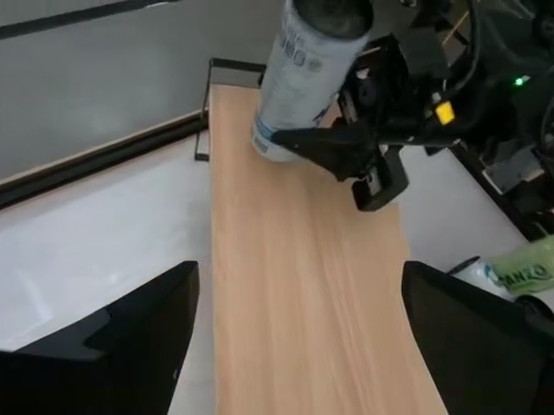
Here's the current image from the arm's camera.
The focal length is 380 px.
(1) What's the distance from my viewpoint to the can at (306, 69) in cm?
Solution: 25
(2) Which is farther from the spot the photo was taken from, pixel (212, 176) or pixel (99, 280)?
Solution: pixel (99, 280)
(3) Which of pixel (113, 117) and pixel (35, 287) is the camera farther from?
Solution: pixel (113, 117)
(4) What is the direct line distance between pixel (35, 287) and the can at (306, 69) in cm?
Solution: 37
